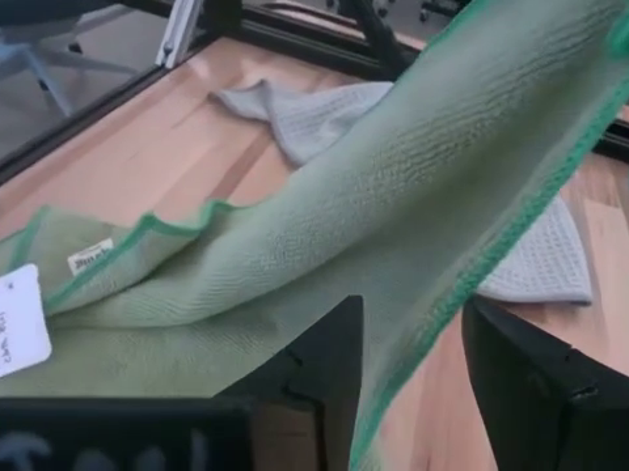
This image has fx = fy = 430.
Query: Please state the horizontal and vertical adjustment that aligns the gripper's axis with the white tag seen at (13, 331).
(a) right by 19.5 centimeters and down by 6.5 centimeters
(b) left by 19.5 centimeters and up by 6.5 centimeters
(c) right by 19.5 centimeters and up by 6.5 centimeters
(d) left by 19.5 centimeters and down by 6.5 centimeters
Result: (d)
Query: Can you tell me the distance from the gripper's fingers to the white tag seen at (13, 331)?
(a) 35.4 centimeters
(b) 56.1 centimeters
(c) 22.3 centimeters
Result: (c)
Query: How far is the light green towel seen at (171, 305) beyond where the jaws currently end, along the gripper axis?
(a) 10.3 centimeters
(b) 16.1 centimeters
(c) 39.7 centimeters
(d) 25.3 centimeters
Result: (a)
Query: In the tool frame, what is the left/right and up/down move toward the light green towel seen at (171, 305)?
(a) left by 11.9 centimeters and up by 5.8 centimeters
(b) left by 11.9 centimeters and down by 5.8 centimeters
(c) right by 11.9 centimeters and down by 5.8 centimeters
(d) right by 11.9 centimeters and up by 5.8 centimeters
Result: (b)
